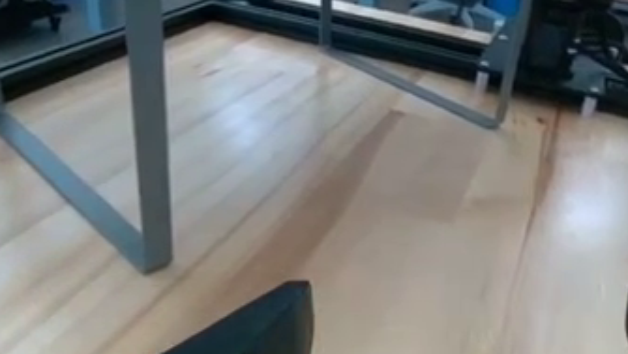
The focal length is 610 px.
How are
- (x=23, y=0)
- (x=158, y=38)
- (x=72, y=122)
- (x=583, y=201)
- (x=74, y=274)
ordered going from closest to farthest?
(x=158, y=38) < (x=74, y=274) < (x=583, y=201) < (x=72, y=122) < (x=23, y=0)

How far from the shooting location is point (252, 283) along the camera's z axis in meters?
0.325

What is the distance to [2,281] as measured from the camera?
1.049 feet

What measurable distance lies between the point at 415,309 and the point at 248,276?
0.090 m

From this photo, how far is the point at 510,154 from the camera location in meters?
0.472

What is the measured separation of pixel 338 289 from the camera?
322mm

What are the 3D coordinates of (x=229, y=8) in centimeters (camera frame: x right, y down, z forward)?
(-8.8, -18.4, 69.9)

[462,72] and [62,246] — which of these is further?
[462,72]

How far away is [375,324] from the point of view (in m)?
0.300

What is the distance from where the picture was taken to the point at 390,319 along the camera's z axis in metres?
0.304

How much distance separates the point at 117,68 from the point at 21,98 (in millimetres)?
90

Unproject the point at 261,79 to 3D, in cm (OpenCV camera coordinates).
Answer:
(-4.4, -8.8, 57.2)

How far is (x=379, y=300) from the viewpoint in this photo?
12.41 inches

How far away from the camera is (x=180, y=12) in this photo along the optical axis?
67.5 centimetres

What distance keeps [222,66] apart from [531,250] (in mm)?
351

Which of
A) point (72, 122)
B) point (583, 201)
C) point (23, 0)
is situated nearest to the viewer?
point (583, 201)

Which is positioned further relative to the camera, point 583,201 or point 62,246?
point 583,201

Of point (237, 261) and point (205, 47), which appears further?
point (205, 47)

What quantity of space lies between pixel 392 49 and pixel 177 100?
0.238 meters

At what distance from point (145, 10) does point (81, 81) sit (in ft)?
0.985

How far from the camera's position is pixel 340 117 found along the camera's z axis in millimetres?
511

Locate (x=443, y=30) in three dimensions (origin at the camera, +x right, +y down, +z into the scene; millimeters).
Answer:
(152, -170, 701)

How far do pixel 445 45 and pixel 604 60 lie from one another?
0.168 metres
